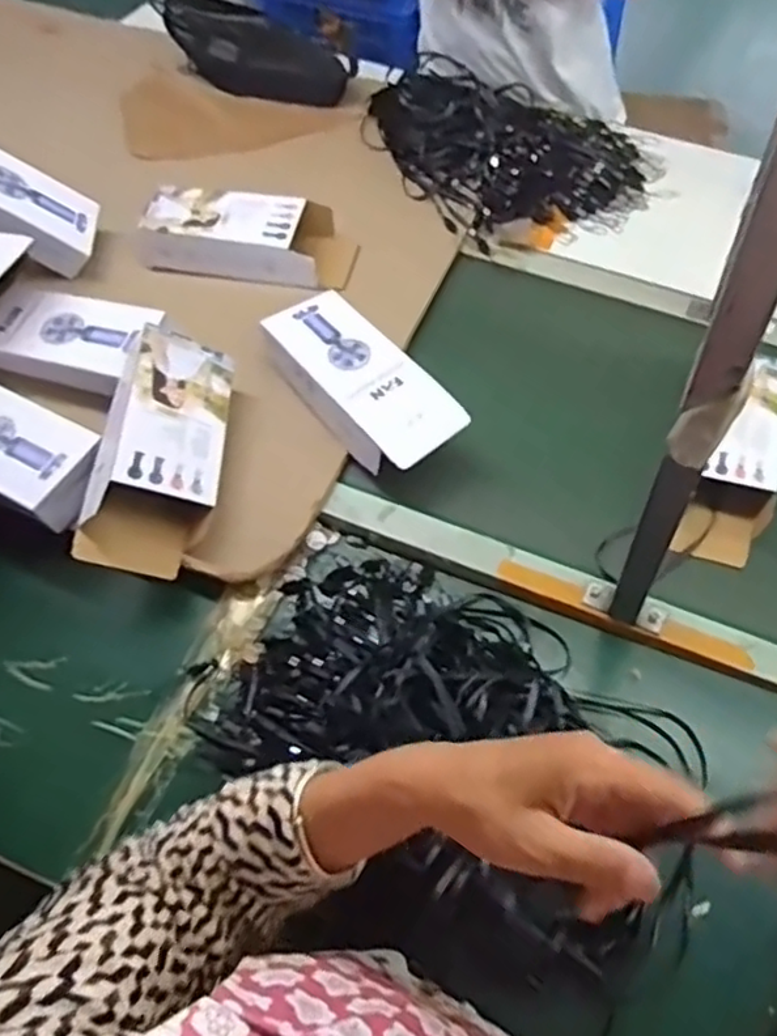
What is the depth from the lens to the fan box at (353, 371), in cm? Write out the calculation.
Edge pixels: (283, 309), (428, 455)
Actual size across the line of sight ≈ 22.6 cm
Size in the image = √((428 - 283)² + (455 - 309)²) = 206 px
Focal length ≈ 770 px
Distance from the camera = focal length · actual size / size in the image = 770 · 22.6 / 206 = 84.5 cm
